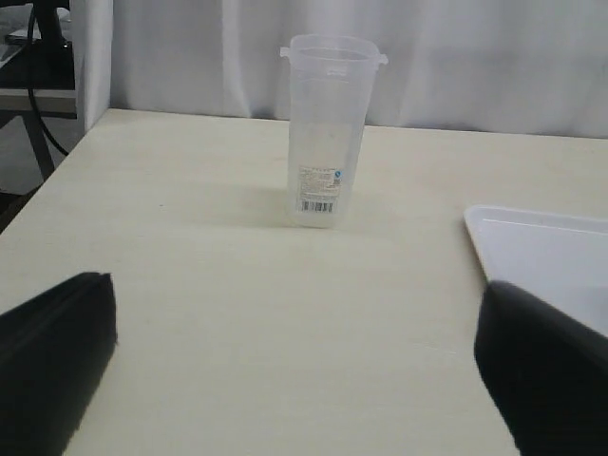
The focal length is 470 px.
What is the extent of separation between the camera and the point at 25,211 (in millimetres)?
451

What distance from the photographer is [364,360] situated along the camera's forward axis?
0.333 metres

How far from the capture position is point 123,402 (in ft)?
0.963

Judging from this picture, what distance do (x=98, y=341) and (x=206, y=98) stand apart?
601 millimetres

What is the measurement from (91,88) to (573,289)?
59.3 centimetres

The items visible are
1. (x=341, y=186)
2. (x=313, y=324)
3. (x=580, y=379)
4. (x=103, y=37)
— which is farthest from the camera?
(x=103, y=37)

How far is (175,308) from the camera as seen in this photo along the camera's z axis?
36.0 centimetres

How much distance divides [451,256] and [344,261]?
0.104 m

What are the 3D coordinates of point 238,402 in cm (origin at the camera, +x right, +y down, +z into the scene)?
(-4.0, 12.4, 29.9)

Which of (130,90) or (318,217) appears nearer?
(318,217)

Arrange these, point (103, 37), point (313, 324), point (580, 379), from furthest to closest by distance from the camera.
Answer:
1. point (103, 37)
2. point (313, 324)
3. point (580, 379)

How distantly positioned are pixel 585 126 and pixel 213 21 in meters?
0.555

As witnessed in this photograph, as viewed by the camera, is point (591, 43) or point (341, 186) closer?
point (341, 186)

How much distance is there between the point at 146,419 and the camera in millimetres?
285

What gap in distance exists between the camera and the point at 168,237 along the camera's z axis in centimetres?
43.2

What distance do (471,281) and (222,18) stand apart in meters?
0.435

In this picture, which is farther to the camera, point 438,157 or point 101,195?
point 438,157

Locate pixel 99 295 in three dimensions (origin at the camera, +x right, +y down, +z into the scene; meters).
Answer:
(-0.040, 0.017, 0.092)

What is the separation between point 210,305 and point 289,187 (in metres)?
0.144

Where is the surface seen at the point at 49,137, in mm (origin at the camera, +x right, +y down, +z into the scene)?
(-387, -106, 725)

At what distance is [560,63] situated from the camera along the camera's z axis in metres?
0.646

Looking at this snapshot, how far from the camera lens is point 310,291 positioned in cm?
38.7

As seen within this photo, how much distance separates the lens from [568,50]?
63.7cm
